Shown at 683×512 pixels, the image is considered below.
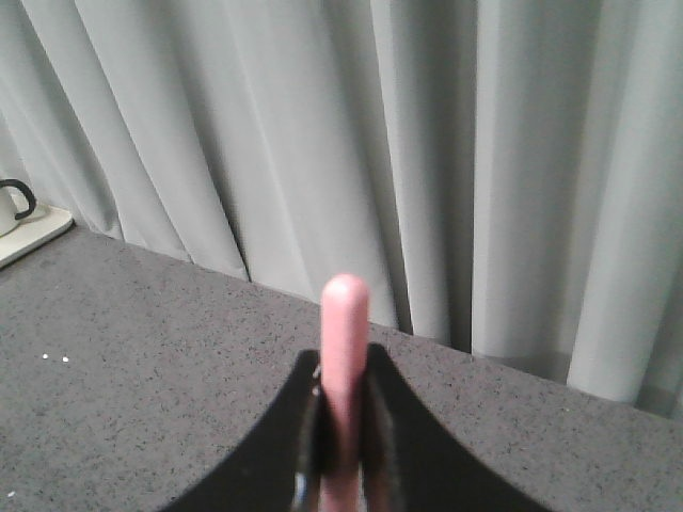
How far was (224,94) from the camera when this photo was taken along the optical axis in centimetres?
50.6

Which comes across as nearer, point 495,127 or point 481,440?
point 495,127

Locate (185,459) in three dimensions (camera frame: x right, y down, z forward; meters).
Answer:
(-0.126, 0.178, 0.437)

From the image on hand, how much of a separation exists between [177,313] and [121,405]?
0.426 ft

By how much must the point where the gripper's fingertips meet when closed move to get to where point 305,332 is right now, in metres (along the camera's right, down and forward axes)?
(-0.037, 0.060, 0.429)

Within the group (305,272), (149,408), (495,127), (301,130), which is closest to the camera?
(495,127)

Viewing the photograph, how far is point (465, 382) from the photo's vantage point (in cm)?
46.6

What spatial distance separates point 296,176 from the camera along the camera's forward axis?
0.477 meters

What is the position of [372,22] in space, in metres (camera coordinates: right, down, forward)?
(0.024, -0.152, 0.364)

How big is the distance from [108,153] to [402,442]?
0.622 meters

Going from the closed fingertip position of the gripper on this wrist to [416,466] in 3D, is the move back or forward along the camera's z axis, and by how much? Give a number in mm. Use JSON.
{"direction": "back", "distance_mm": 48}

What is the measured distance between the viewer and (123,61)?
1.620 ft

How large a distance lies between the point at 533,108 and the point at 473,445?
25.8 cm

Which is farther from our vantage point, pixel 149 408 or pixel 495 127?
pixel 149 408

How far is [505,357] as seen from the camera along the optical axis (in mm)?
498

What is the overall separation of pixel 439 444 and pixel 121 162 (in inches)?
24.18

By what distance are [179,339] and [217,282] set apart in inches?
3.86

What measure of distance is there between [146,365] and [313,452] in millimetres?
508

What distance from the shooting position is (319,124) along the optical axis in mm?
435

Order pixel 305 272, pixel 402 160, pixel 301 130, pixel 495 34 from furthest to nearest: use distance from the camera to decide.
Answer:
pixel 305 272
pixel 301 130
pixel 402 160
pixel 495 34

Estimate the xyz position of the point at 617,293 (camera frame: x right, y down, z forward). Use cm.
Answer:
(20.1, 3.6, 38.2)

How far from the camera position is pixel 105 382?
20.61 inches

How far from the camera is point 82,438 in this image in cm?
46.8

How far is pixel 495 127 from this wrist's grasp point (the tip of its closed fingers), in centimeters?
29.7

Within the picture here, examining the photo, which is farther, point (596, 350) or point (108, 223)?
point (108, 223)

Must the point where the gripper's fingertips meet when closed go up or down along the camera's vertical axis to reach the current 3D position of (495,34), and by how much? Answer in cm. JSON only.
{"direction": "up", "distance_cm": 16.4}

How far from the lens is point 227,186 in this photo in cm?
57.9
